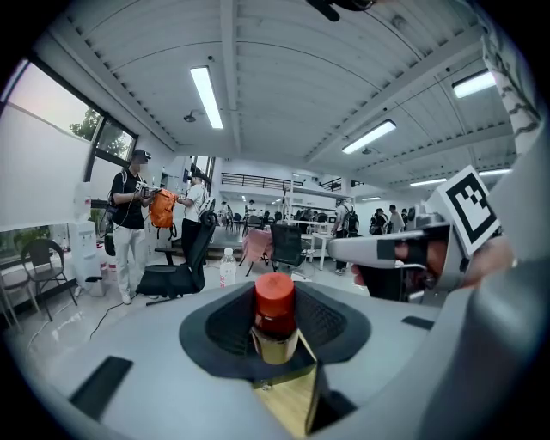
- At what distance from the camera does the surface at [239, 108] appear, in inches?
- about 69.9 in
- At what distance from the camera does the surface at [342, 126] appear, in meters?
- about 1.921 m
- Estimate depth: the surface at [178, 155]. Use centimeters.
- about 303.0 cm
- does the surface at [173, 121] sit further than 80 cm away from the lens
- yes
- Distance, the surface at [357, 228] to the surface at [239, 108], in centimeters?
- about 306.2 cm
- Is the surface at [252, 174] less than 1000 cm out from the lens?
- yes
